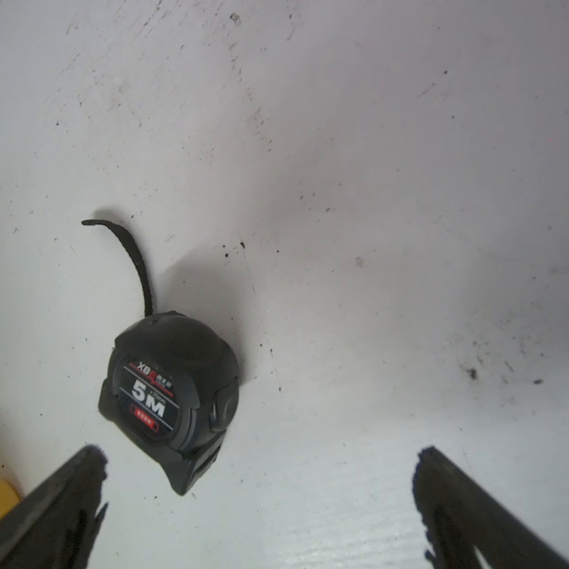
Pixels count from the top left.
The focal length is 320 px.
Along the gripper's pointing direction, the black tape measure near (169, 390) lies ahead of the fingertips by 5 centimetres.
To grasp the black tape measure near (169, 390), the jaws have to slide left.
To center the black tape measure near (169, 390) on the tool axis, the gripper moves 4 centimetres left and 2 centimetres down.
